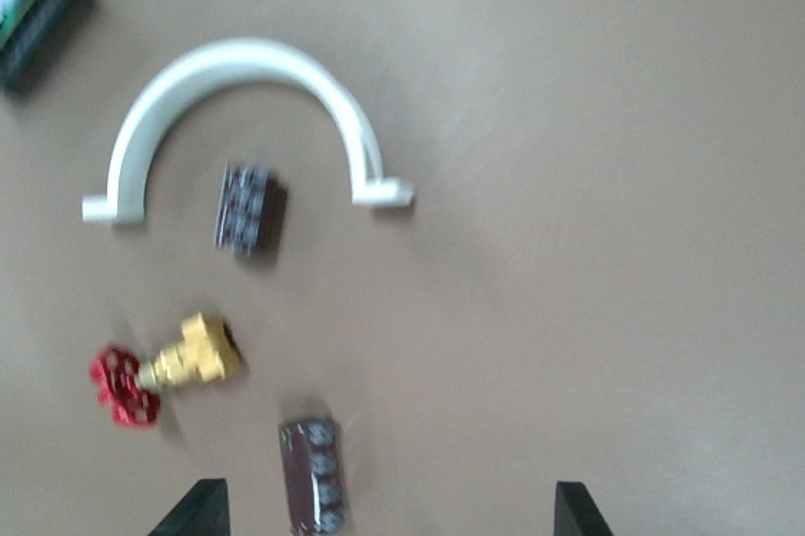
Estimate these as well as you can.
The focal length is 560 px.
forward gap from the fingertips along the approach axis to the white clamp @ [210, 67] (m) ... 0.170
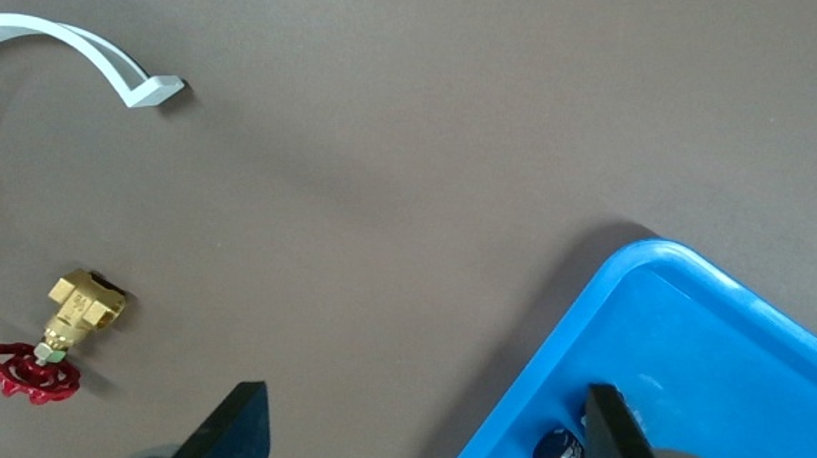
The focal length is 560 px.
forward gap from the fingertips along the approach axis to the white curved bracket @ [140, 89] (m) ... 0.156
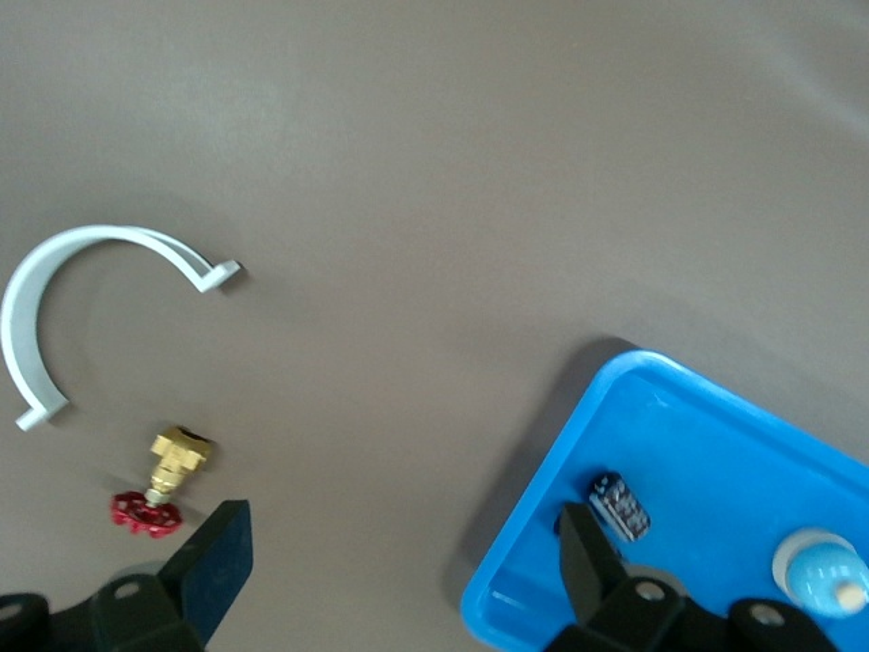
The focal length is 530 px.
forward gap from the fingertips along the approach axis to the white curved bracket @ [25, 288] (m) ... 0.212
